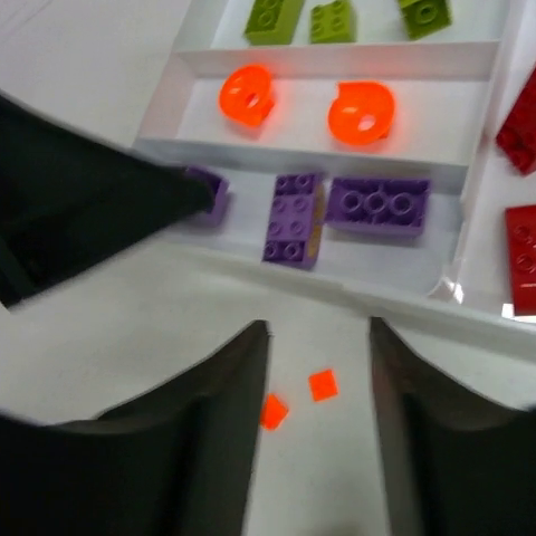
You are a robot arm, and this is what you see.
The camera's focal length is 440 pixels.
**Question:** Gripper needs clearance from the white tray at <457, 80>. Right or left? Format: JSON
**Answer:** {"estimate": "left"}

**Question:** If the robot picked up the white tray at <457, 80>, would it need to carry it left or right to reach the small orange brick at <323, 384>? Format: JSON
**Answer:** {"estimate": "left"}

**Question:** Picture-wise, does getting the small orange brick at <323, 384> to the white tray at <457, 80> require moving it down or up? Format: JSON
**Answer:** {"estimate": "up"}

